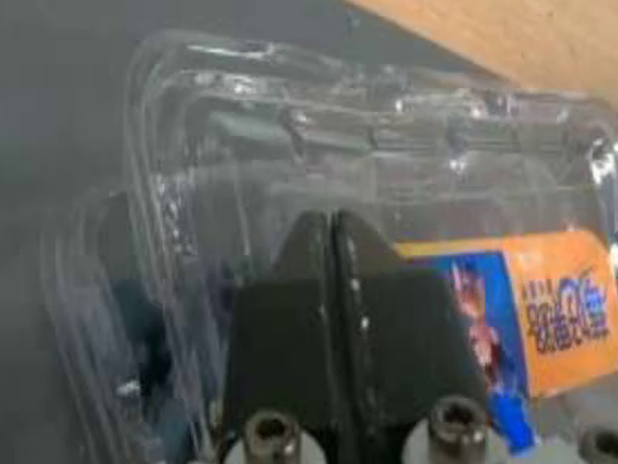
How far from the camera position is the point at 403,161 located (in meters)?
0.239

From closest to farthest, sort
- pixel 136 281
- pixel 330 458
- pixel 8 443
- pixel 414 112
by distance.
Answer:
pixel 330 458 < pixel 8 443 < pixel 136 281 < pixel 414 112

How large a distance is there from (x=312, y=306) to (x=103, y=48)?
0.119m

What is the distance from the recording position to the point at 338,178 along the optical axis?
8.75 inches

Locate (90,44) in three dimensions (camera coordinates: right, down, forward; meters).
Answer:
(-0.064, -0.041, 0.208)

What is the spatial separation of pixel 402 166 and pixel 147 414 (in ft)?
0.358

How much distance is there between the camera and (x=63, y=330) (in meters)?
0.161

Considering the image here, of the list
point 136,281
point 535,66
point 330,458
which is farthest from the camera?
point 535,66

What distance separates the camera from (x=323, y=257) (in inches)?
5.46

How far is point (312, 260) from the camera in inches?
5.33

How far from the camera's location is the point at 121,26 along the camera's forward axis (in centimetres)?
22.0

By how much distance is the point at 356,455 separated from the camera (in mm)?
103

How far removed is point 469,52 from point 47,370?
0.276m

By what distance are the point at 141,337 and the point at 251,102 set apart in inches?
2.97

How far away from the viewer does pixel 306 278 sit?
0.129 m

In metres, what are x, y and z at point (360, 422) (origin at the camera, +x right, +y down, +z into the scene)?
(0.007, 0.020, 0.104)

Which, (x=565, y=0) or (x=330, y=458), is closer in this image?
(x=330, y=458)

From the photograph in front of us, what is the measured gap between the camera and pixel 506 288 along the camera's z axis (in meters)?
0.233

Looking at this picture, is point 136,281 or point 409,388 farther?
point 136,281

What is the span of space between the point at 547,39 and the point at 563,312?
9.78 inches

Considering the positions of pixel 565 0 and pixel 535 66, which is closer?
pixel 535 66

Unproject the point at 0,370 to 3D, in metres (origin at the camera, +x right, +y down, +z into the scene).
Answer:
(-0.064, 0.022, 0.148)

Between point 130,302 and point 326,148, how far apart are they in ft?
0.253
